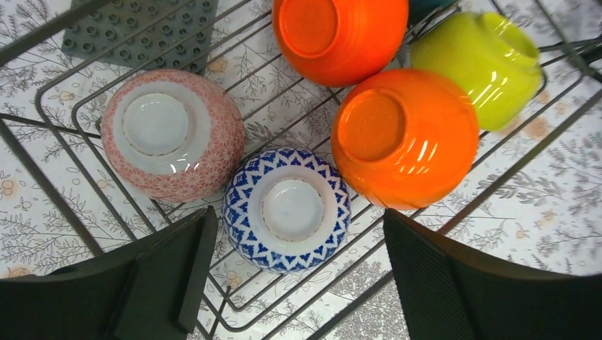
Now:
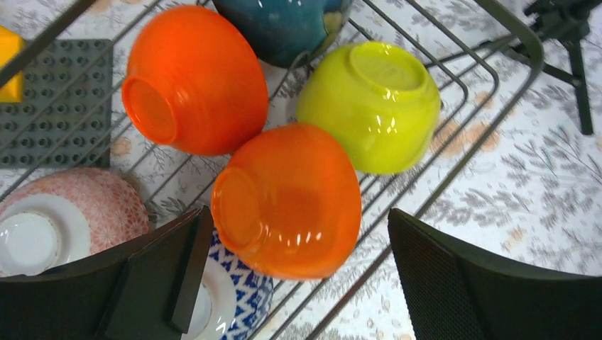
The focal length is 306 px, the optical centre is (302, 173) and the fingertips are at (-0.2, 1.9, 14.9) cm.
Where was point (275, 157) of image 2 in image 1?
[419, 87]
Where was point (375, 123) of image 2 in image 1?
[489, 78]
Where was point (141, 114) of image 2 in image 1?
[293, 24]
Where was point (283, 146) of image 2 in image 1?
[423, 79]
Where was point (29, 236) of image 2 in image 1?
[163, 116]
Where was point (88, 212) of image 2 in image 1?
[211, 109]
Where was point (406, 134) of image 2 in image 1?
[510, 96]
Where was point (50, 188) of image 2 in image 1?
[177, 79]
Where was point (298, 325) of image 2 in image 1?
[370, 264]
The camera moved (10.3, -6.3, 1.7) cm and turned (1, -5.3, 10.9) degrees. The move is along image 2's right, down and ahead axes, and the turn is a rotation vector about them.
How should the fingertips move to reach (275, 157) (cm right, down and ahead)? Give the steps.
Same point in image 1: (419, 87)
Lens distortion: small
With the camera's turn undone = (419, 87) rotated by (-1, 5.3, -10.9) degrees = (433, 66)
Shift in x = 433 - 275 = 158 px
Pixels from centre = 433 - 302 = 131 px
Depth = (focal length × move right - pixels from centre × move ahead) / shift = (306 × 10.3 - 131 × 1.7) / 158 = (3151.8 - 222.7) / 158 = 2929.1 / 158 = 18.5 cm
Right of the camera = (x - centre x) × depth / focal length = (275 - 302) × 18.5 / 306 = -1.6 cm
Down from the camera = (y - centre y) × depth / focal length = (157 - 173) × 18.5 / 306 = -1.0 cm
Offset = (right, down, depth) - fingertips = (-1.6, -1.0, 18.5) - (-0.2, 1.9, 14.9) = (-1.4, -2.9, 3.6) cm
Between the fingers? no
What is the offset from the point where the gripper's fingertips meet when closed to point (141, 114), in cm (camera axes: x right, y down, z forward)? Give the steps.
Same point in image 1: (293, 24)
Lens distortion: small
With the camera's turn undone = (293, 24) rotated by (-1, 5.3, -10.9) degrees = (294, 33)
Shift in x = 294 - 141 = 153 px
Pixels from centre = 294 - 302 = -8 px
Depth = (focal length × move right - pixels from centre × move ahead) / shift = (306 × 10.3 - (-8) × 1.7) / 153 = (3151.8 - (-13.6)) / 153 = 3165.4 / 153 = 20.7 cm
Right of the camera = (x - centre x) × depth / focal length = (141 - 302) × 20.7 / 306 = -10.9 cm
Down from the camera = (y - centre y) × depth / focal length = (114 - 173) × 20.7 / 306 = -4.0 cm
Offset = (right, down, depth) - fingertips = (-10.9, -4.0, 20.7) - (-0.2, 1.9, 14.9) = (-10.7, -5.9, 5.8) cm
Between the fingers? no
